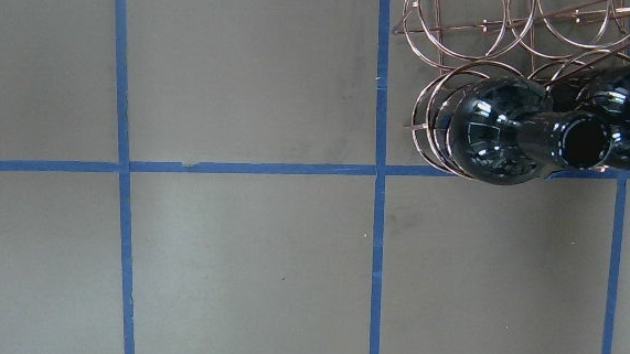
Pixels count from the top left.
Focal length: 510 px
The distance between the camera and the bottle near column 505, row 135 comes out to 30.5 centimeters.
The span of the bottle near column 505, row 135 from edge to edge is 6.4 centimeters.
